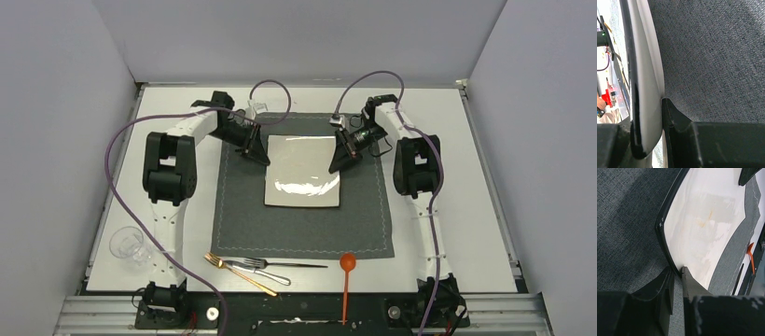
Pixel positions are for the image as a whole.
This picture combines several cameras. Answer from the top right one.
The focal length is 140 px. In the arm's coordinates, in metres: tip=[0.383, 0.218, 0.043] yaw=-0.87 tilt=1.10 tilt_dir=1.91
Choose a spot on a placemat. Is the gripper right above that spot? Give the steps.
Placemat: at (717, 52)
Going straight down, the gripper lands at: (680, 92)
Offset right in the image ≈ 0.041 m
Offset up in the image ≈ 0.061 m
Image right, in the arm's axes = (cos(yaw), sin(yaw)) = (cos(-0.87), sin(-0.87)) = (0.645, -0.764)
Image up, in the arm's axes = (-sin(yaw), cos(yaw)) = (0.764, 0.645)
Move = offset right * image right + offset up * image up = 0.041 * (0.645, -0.764) + 0.061 * (0.764, 0.645) = (0.073, 0.008) m
Goal = tip + move = (0.383, 0.218) + (0.073, 0.008) = (0.456, 0.226) m
Distance to move = sqrt(0.073^2 + 0.008^2) = 0.073 m
Lined up (within 0.02 m)? 0.073 >= 0.02, so no
